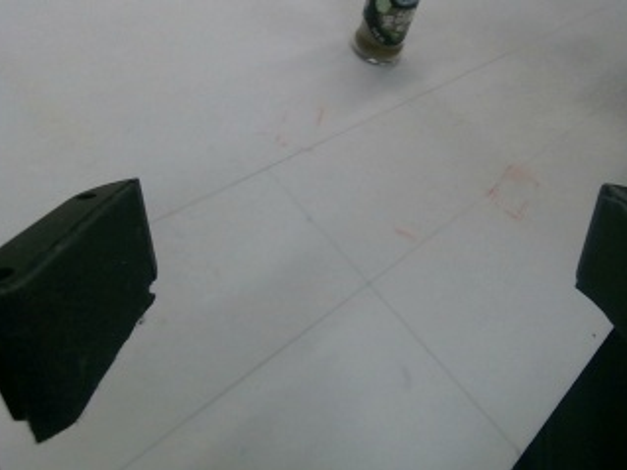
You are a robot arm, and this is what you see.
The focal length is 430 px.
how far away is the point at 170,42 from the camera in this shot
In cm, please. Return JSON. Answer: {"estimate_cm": 30.2}
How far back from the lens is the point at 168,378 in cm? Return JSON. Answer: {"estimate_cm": 18.7}
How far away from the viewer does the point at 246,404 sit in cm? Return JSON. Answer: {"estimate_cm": 18.6}
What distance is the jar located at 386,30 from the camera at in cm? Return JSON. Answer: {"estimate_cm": 30.8}
